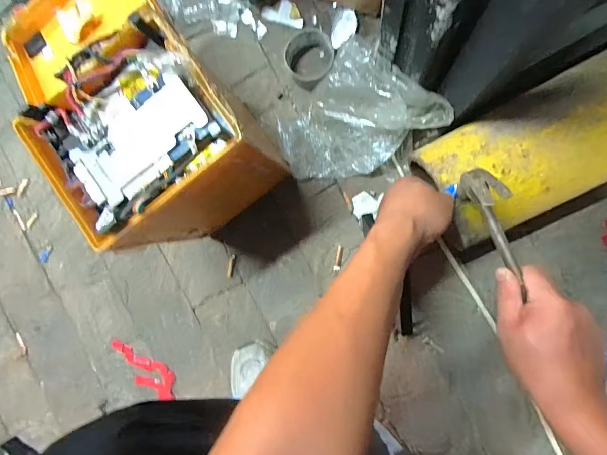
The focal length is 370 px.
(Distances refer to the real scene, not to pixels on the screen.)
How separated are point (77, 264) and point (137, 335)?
172 millimetres

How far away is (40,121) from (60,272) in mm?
403

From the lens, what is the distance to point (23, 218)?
701mm

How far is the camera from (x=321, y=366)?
24.3cm

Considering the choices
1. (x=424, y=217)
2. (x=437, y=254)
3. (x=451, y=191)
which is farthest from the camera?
(x=437, y=254)

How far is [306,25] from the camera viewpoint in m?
0.62

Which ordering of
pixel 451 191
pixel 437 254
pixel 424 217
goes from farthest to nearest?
pixel 437 254 → pixel 451 191 → pixel 424 217

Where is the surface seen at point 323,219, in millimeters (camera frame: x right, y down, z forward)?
(34, -13, 638)

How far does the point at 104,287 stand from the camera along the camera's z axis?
68.8cm

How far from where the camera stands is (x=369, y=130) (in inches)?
22.18

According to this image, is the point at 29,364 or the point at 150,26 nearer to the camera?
the point at 150,26

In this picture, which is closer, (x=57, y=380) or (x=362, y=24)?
(x=362, y=24)

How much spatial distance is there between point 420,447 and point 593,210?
471 millimetres

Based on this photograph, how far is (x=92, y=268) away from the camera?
0.68m

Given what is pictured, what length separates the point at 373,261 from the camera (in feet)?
1.03

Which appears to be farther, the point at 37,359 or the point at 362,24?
the point at 37,359

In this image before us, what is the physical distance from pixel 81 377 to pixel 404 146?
73.1 centimetres

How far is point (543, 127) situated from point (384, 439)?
20.95 inches

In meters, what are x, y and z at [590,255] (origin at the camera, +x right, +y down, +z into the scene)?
(0.449, 0.043, 0.583)

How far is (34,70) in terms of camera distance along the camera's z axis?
1.567ft

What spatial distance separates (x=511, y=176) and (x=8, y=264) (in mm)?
856

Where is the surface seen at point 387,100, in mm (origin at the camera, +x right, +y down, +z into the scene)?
(118, -178, 521)

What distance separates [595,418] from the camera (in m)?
0.30
